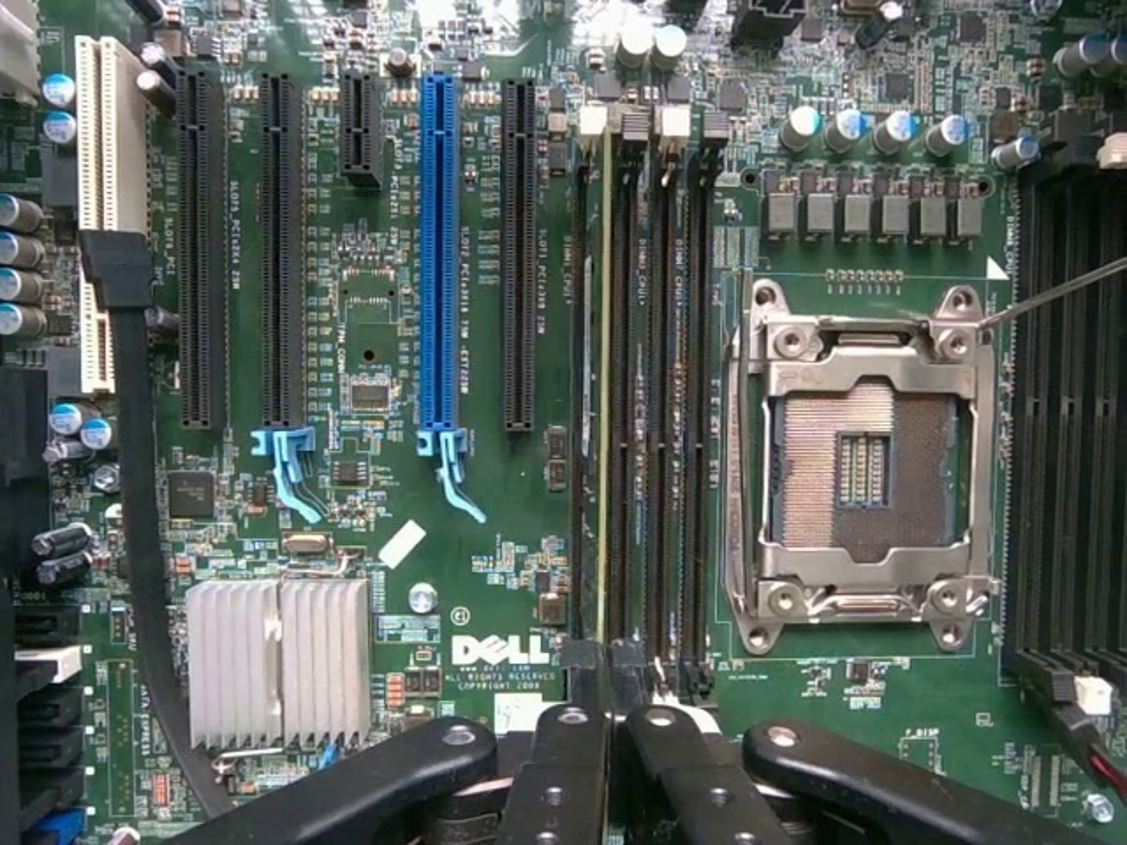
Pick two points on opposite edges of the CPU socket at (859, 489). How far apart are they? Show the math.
Real size ≈ 8.4 cm
Endpoints: (857, 319), (862, 622)
Apparent size = √((862 - 857)² + (622 - 319)²) = 303 px
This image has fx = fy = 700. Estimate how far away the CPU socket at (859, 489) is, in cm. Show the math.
Depth = focal length · real size / apparent size = 700 · 8.4 / 303 = 19.4 cm
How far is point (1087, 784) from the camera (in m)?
0.204
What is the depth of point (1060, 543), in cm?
19.5
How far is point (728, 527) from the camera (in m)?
0.192
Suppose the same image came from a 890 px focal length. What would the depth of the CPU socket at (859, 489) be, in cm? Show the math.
Depth = focal length · real size / apparent size = 890 · 8.4 / 303 = 24.7 cm
